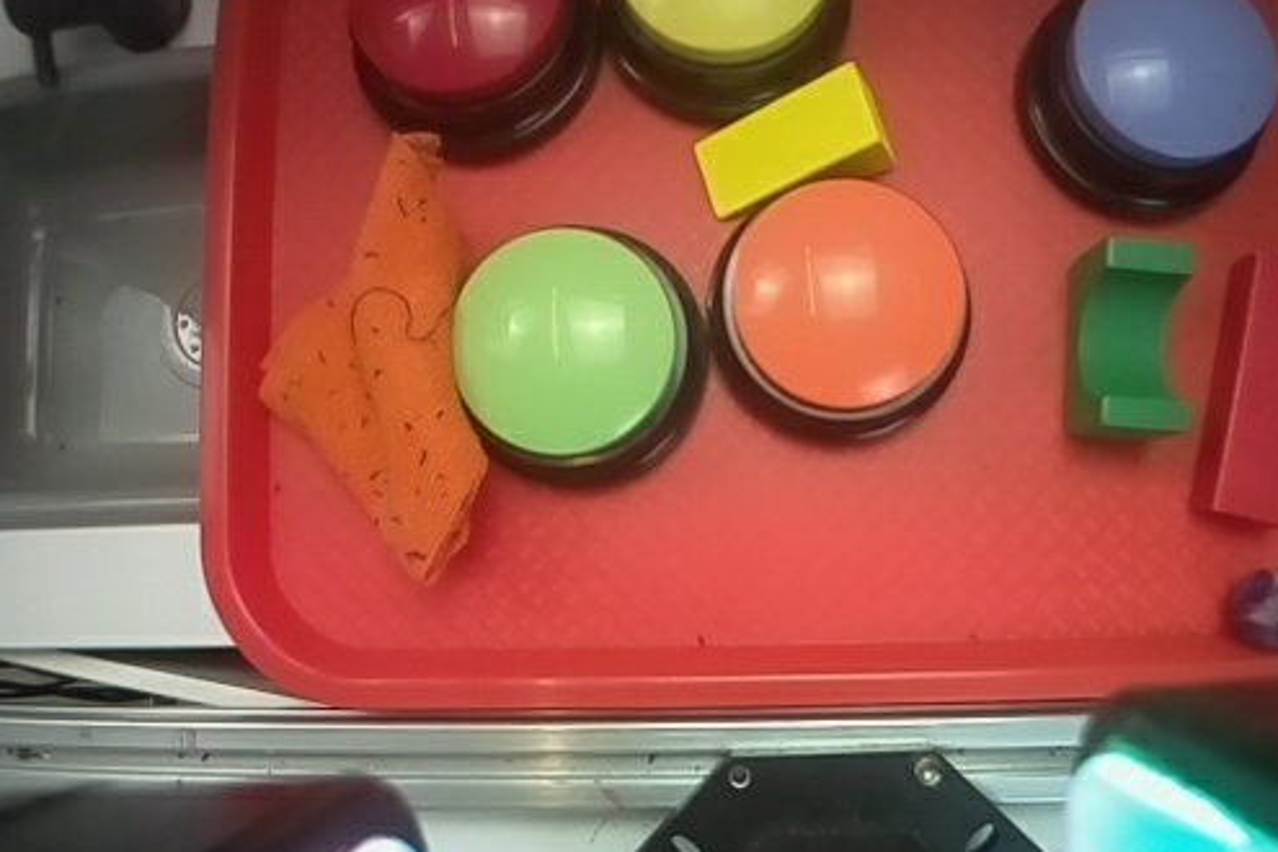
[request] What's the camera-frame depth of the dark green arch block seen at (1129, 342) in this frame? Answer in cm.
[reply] 28.2 centimeters.
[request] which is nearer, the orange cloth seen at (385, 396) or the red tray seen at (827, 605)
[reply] The orange cloth.
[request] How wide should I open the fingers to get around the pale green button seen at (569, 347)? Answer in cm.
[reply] 7.2 centimeters.
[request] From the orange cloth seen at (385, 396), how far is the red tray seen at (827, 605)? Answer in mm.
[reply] 155 millimeters.
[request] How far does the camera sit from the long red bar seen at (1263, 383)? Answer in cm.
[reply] 28.0 centimeters.
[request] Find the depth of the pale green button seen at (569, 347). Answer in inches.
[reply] 10.1 inches.
